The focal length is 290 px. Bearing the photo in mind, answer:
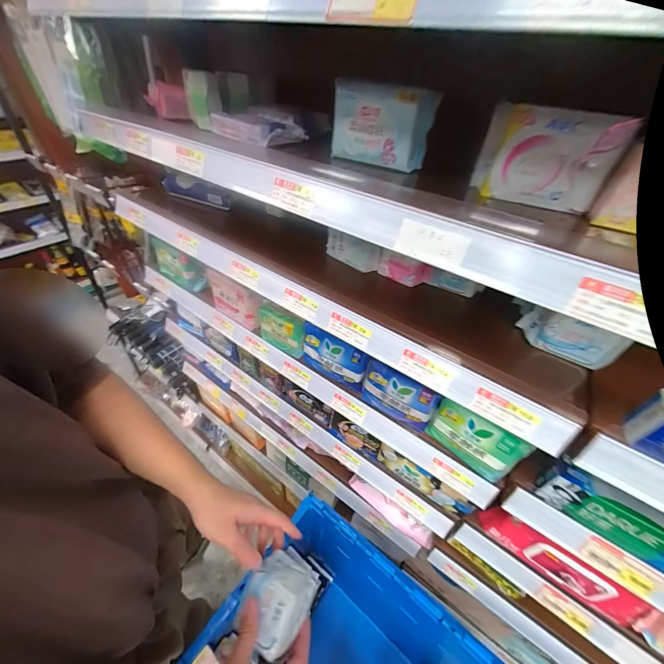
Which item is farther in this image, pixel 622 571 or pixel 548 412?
pixel 622 571

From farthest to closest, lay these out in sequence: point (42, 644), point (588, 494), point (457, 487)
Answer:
point (457, 487), point (588, 494), point (42, 644)

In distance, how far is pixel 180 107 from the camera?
0.517 m

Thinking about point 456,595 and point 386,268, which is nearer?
point 386,268

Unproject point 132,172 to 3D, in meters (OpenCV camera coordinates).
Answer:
(-0.704, -0.563, 1.013)

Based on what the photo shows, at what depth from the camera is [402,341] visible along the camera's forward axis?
0.358m

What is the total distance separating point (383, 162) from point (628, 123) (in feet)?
0.761

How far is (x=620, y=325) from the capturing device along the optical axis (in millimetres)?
209

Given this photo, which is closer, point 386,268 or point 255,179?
point 255,179

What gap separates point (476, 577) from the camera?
1.946 feet

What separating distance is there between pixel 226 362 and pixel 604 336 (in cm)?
74.8

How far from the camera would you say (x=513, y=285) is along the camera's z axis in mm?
236

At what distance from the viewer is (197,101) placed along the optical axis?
0.450 m

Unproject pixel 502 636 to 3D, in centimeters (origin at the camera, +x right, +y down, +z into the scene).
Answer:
(42.1, 75.3, 71.1)

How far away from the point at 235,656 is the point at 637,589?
47.0 centimetres

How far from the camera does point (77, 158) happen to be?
1015 millimetres

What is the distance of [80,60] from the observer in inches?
26.14

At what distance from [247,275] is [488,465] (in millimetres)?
458

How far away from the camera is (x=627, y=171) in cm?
25.2

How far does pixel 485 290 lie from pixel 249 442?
96.7 centimetres

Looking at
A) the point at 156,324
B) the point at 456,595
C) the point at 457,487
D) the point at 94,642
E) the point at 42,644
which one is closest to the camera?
the point at 42,644

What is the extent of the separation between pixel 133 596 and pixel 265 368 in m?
0.412

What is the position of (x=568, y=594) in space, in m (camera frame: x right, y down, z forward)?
(0.362, 0.402, 0.441)
